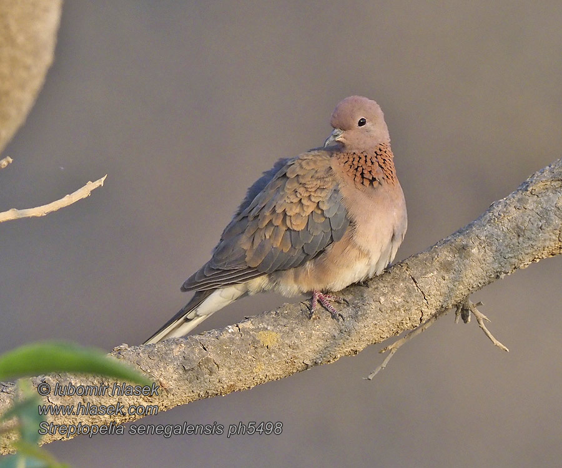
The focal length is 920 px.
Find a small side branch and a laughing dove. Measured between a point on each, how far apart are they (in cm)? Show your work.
Small side branch: pixel (404, 341), depth ≈ 58.9 cm
Laughing dove: pixel (308, 223), depth ≈ 64.0 cm
Gap in the image plane ≈ 9.6 cm
Depth gap = 64.0 - 58.9 = 5.1 cm
Total distance = sqrt(gap in the image plane^2 + depth gap^2) = sqrt(9.6^2 + 5.1^2) = 10.9 cm
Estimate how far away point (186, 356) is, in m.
0.527
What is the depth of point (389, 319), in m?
0.567
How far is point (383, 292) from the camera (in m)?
0.575
